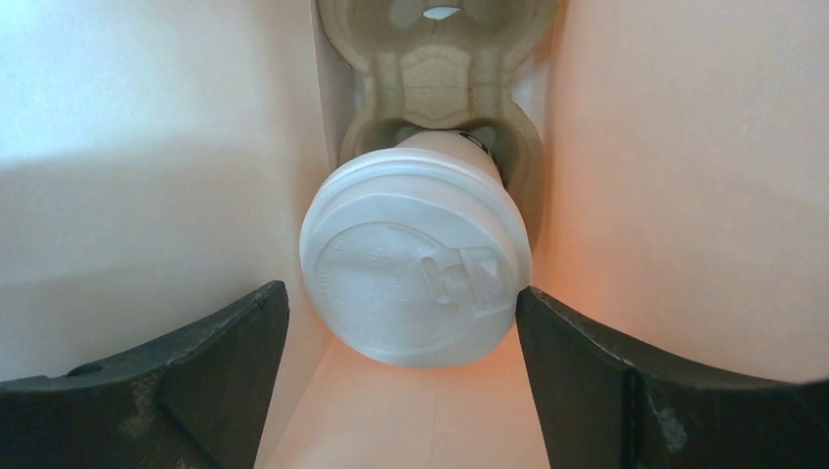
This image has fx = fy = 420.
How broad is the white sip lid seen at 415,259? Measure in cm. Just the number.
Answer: 7.4
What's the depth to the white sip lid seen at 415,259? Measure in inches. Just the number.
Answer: 5.2
